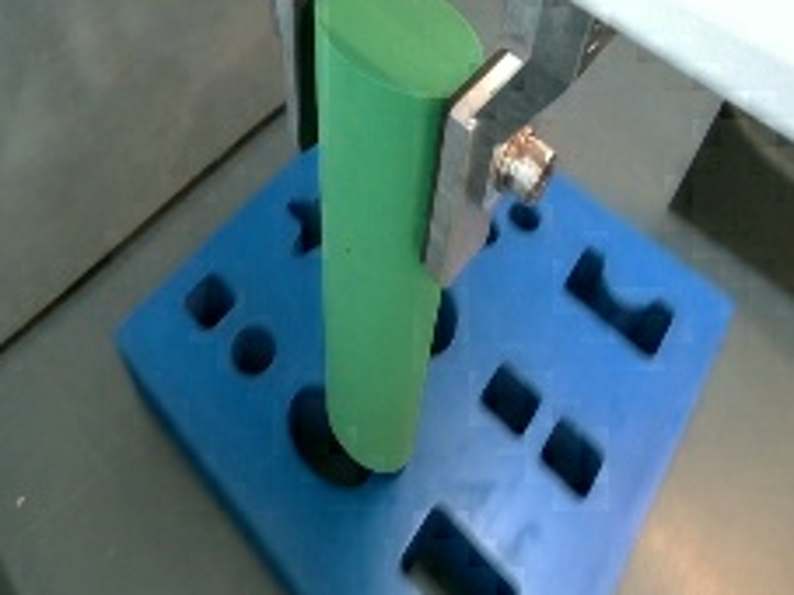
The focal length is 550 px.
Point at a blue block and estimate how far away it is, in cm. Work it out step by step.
Position in the image: (470, 589)
Edges: (284, 576), (643, 237)
Size in the image = sqrt((643 - 284)**2 + (576 - 237)**2) = 494 px
True size ~ 23.1 cm
Distance = focal length * true size / size in the image = 550 * 23.1 / 494 = 25.7 cm
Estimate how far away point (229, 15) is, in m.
0.39
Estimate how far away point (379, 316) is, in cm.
16.4
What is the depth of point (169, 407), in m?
0.25
